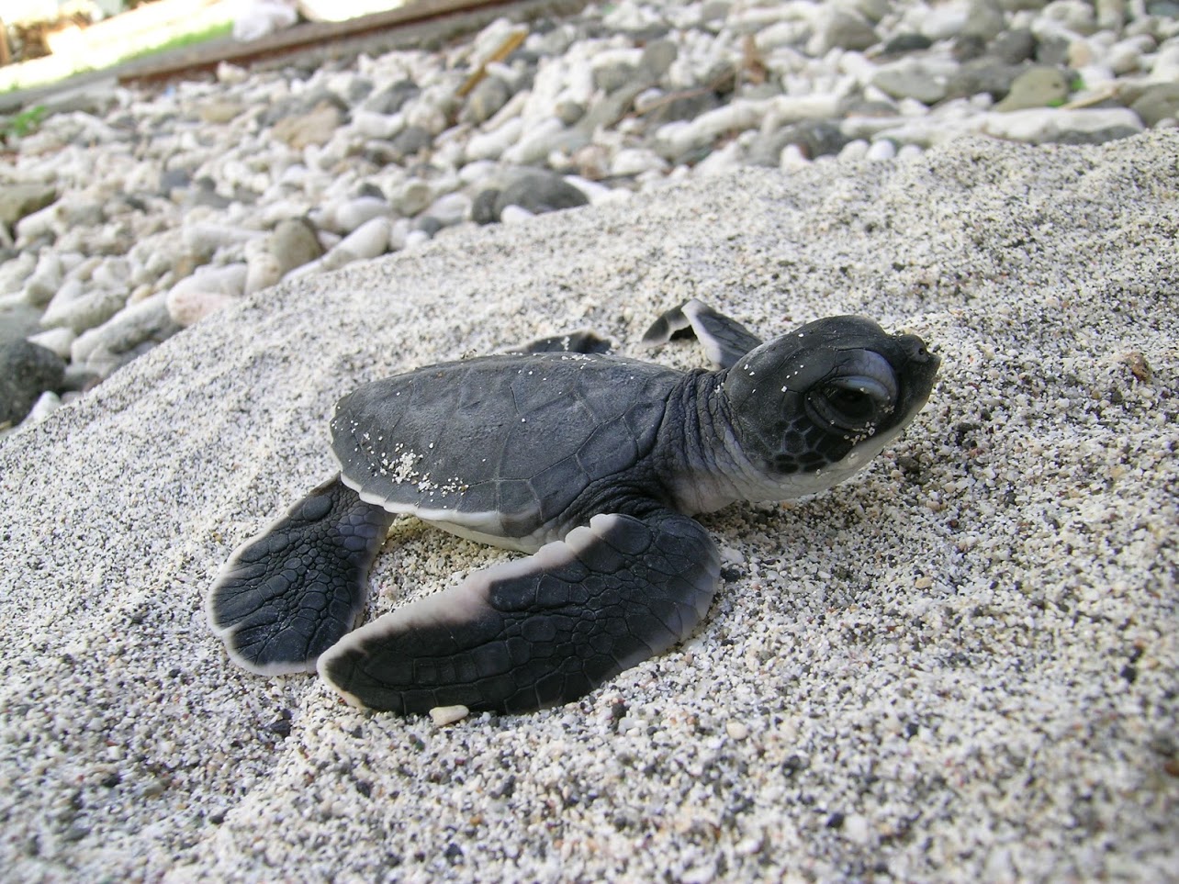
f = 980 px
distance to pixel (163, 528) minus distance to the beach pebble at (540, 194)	-4.2 inches
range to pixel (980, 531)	5.6 inches
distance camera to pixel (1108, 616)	4.7 inches
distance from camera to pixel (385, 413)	6.5 inches
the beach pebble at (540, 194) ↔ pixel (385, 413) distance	5.6 inches
